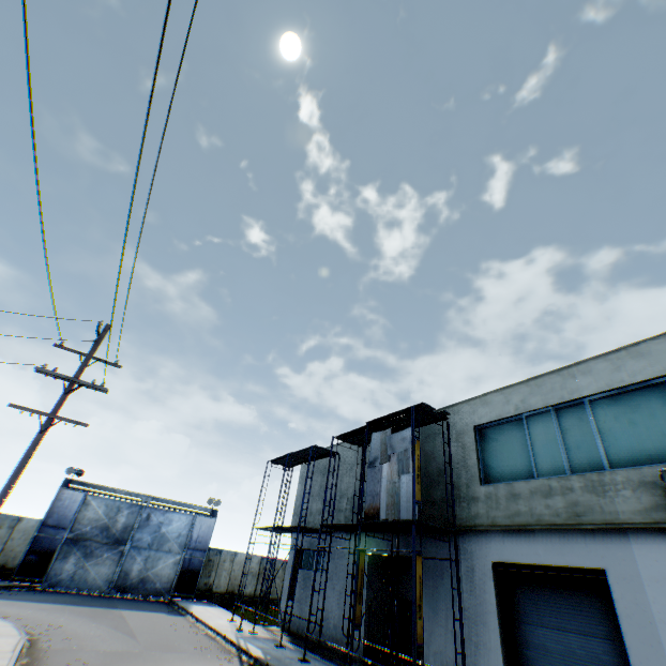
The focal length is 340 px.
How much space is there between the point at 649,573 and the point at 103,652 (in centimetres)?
1657

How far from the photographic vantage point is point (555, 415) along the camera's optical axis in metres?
12.1

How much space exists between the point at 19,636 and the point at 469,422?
17.5m

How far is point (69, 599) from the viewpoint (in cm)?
1976

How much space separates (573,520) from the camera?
1026cm

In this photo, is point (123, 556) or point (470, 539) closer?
point (470, 539)

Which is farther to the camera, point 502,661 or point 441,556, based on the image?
point 441,556

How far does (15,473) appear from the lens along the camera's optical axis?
418 inches

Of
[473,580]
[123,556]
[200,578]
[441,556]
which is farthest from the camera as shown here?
[200,578]

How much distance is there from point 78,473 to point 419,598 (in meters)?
26.3

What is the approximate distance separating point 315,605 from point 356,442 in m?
9.00

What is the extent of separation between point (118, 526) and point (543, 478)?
28431 mm

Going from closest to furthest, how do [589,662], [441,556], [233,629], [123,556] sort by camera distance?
[589,662] < [441,556] < [233,629] < [123,556]

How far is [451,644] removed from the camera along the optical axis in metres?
11.9

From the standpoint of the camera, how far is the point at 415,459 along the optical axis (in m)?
13.0

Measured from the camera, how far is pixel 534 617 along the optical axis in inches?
413

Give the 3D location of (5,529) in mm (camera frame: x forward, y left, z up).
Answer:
(22291, 21268, -12836)

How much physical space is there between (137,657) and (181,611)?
1184 cm

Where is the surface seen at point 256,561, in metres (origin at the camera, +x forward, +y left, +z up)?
(29.54, 6.59, -19.78)

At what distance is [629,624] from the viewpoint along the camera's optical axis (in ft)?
28.1

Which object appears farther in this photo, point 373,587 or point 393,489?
point 373,587

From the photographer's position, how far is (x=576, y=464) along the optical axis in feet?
36.0

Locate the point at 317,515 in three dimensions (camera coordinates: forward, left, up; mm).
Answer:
(21584, 974, -11555)
